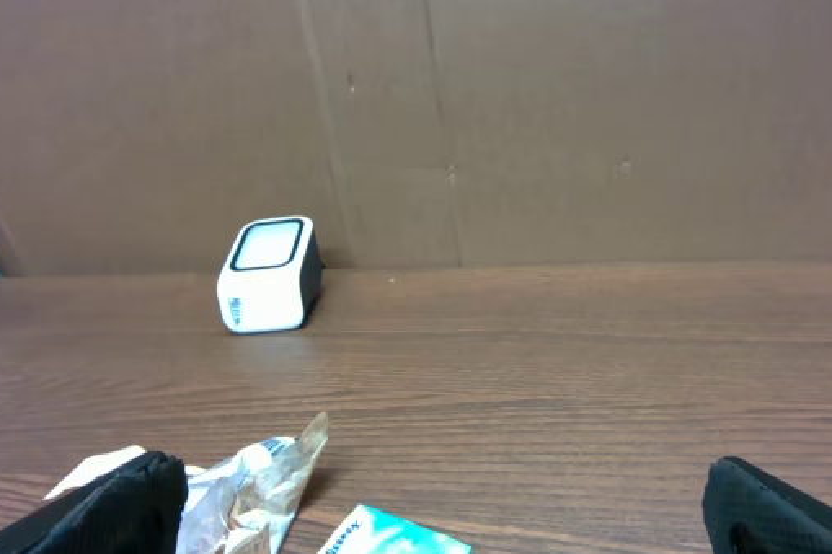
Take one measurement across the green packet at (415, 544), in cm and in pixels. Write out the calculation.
Physical size ~ 7.5 cm
Endpoints: (325, 544), (467, 544)
Apparent size = 467 - 325 = 142 px
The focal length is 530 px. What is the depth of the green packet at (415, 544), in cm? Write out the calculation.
Depth = focal length * physical size / apparent size = 530 * 7.5 / 142 = 28.0 cm
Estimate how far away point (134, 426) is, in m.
0.437
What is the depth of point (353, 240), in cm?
68.4
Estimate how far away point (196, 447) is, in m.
0.403
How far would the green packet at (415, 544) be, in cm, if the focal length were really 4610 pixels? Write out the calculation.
Depth = focal length * physical size / apparent size = 4610 * 7.5 / 142 = 243.5 cm
